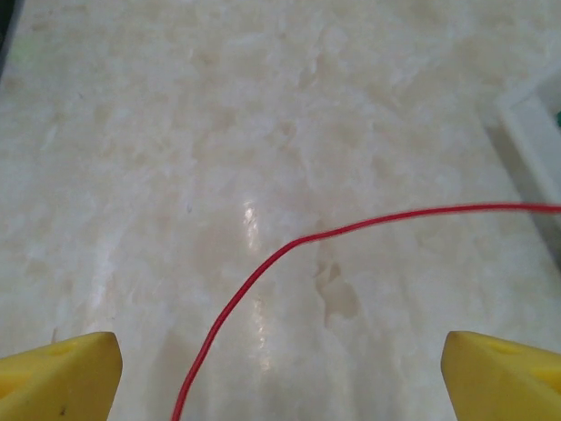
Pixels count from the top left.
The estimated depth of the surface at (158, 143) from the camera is thirty-one centimetres.
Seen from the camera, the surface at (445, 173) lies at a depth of thirty centimetres.
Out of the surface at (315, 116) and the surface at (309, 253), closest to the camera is the surface at (309, 253).
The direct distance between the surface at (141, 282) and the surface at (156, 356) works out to five centimetres.
